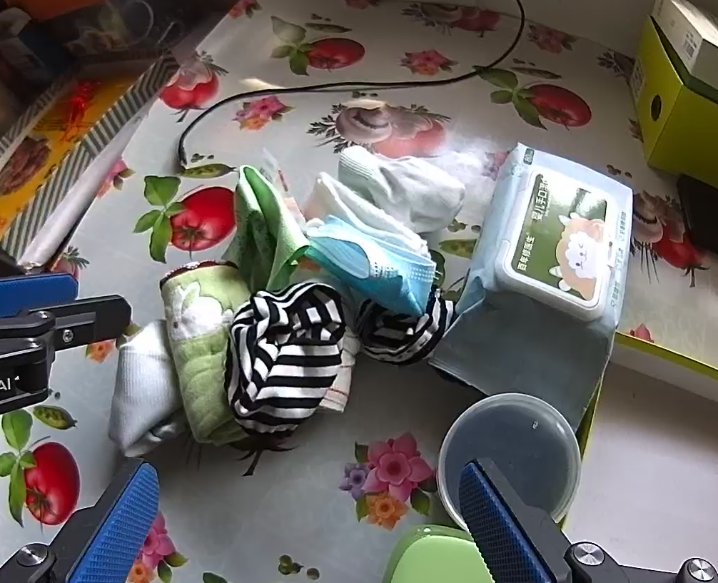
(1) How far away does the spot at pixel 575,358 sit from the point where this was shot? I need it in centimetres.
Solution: 21.3 centimetres
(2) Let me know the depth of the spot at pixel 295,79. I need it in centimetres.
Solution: 43.2 centimetres
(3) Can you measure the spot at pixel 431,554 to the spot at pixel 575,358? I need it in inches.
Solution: 4.9 inches
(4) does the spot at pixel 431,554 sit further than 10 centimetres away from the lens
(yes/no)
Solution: Yes
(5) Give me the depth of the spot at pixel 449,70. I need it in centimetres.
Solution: 41.6 centimetres
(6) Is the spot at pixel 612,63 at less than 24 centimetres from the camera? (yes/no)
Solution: No
